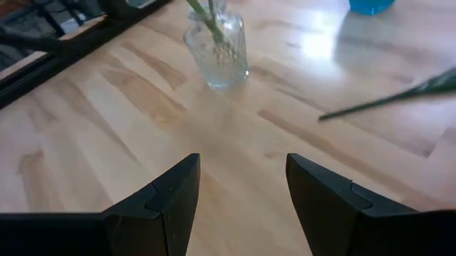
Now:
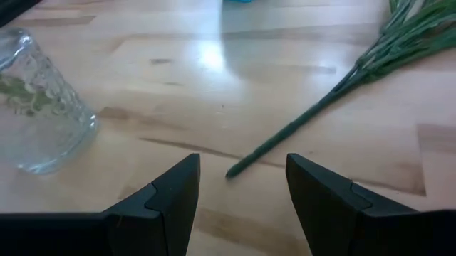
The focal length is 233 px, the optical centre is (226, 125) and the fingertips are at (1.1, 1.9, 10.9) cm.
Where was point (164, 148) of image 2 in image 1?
[287, 97]
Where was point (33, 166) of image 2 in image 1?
[216, 85]
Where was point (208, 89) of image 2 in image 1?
[320, 71]
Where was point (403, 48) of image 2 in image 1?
out of view
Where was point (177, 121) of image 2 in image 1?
[297, 85]
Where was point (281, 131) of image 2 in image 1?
[357, 106]
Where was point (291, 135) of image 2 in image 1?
[362, 110]
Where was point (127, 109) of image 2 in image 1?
[267, 70]
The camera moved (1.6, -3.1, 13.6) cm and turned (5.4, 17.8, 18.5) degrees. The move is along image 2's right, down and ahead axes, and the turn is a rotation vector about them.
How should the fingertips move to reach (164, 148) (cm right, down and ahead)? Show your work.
Same point in image 1: (287, 97)
Lens distortion: small
With the camera's turn undone = (287, 97) rotated by (-5.4, -17.8, -18.5) degrees = (206, 114)
Disparity in x = 206 - 164 = 42 px
Pixels from centre = 206 - 226 = -20 px
Depth = (focal length · move right - pixels from centre · move ahead) / disparity = (233 · 1.6 - (-20) · 13.6) / 42 = (372.8 - (-272)) / 42 = 644.8 / 42 = 15.4 cm
Right of the camera = (x - centre x) · depth / focal length = (164 - 226) · 15.4 / 233 = -4.1 cm
Down from the camera = (y - centre y) · depth / focal length = (148 - 125) · 15.4 / 233 = 1.5 cm
Offset = (right, down, depth) - fingertips = (-4.1, 1.5, 15.4) - (1.1, 1.9, 10.9) = (-5.2, -0.4, 4.5) cm
If I closed now, would that point be between the fingertips? no
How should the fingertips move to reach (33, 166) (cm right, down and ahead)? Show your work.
Same point in image 1: (216, 85)
Lens distortion: small
With the camera's turn undone = (216, 85) rotated by (-5.4, -17.8, -18.5) degrees = (132, 123)
Disparity in x = 132 - 33 = 99 px
Pixels from centre = 132 - 226 = -94 px
Depth = (focal length · move right - pixels from centre · move ahead) / disparity = (233 · 1.6 - (-94) · 13.6) / 99 = (372.8 - (-1278.4)) / 99 = 1651.2 / 99 = 16.7 cm
Right of the camera ≈ -14.1 cm
Down from the camera ≈ 3.0 cm
Offset = (right, down, depth) - fingertips = (-14.1, 3.0, 16.7) - (1.1, 1.9, 10.9) = (-15.2, 1.1, 5.8) cm
If I closed now, would that point be between the fingertips? no
